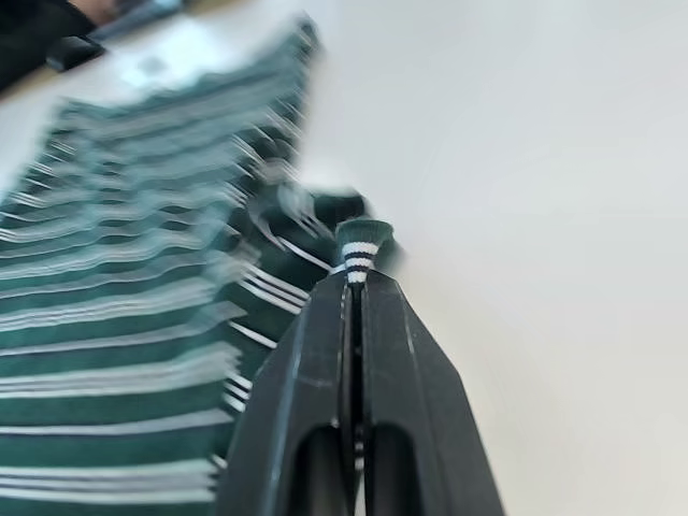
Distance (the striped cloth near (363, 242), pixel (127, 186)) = 22.3 cm
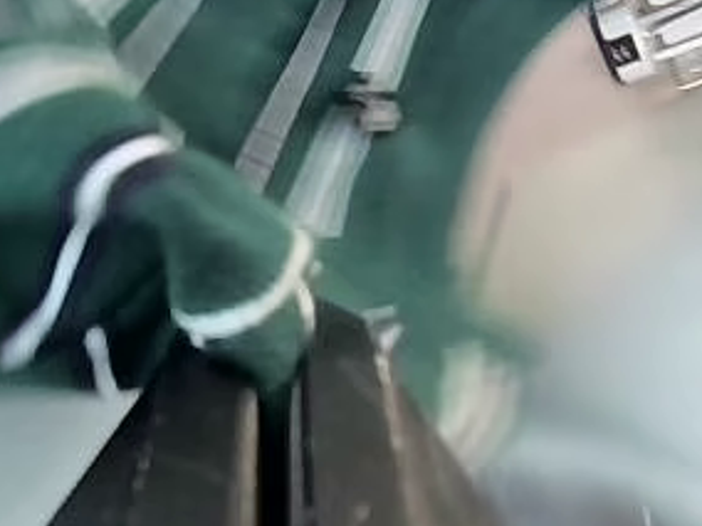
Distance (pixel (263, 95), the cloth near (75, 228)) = 9.3 cm
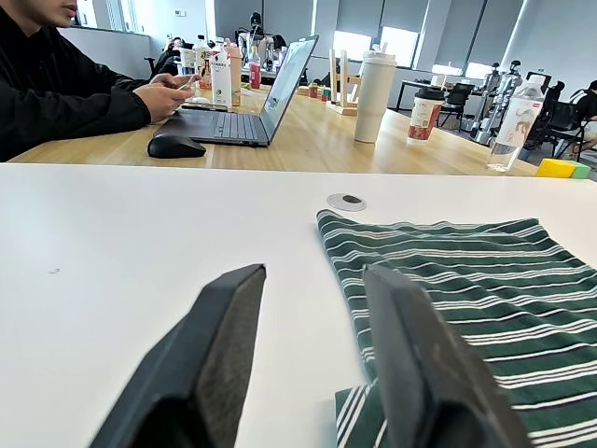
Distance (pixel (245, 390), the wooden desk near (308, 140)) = 65.9 cm
